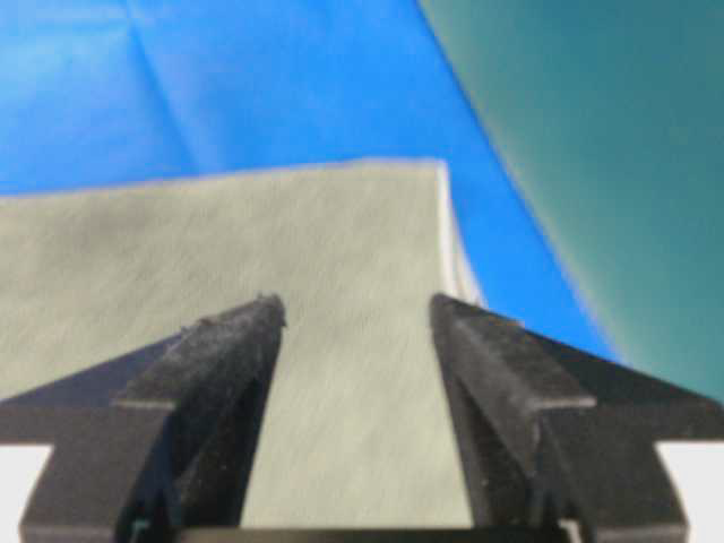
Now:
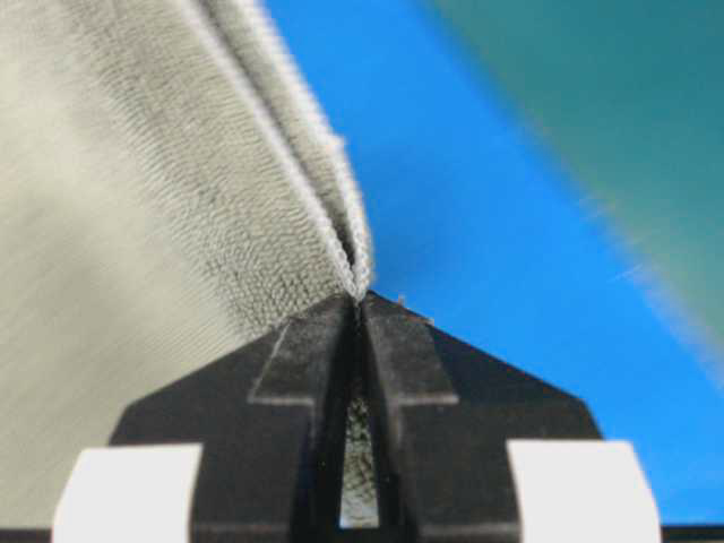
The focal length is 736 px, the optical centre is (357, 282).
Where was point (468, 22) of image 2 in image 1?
[558, 218]
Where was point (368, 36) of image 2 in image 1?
[472, 218]
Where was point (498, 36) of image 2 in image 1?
[583, 234]
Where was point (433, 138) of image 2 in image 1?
[518, 312]
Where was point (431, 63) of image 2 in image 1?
[523, 248]
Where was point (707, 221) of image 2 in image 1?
out of view
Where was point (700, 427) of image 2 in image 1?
out of view
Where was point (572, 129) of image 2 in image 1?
[639, 323]
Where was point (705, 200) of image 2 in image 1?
out of view
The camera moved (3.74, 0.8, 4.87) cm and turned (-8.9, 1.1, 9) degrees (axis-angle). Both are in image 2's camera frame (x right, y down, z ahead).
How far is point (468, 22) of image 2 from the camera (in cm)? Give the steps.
Match in image 1: (558, 218)
Lens distortion: small
Corrected for the turn = (558, 218) rotated by (8.9, -1.1, -9) degrees = (527, 71)
Disparity in x = 527 − 468 = 59 px
Pixels from centre = 527 − 357 = 170 px
Depth = (focal length × move right − pixels from centre × move ahead) ÷ disparity = (736 × 3.74 − 170 × 4.87) ÷ 59 = (2752.64 − 827.9) ÷ 59 = 1924.74 ÷ 59 = 32.6 cm
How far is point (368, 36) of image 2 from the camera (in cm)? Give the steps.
Match in image 1: (472, 218)
Lens distortion: small
Corrected for the turn = (472, 218) rotated by (8.9, -1.1, -9) degrees = (440, 84)
Disparity in x = 440 − 368 = 72 px
Pixels from centre = 440 − 357 = 83 px
Depth = (focal length × move right − pixels from centre × move ahead) ÷ disparity = (736 × 3.74 − 83 × 4.87) ÷ 72 = (2752.64 − 404.21) ÷ 72 = 2348.43 ÷ 72 = 32.6 cm
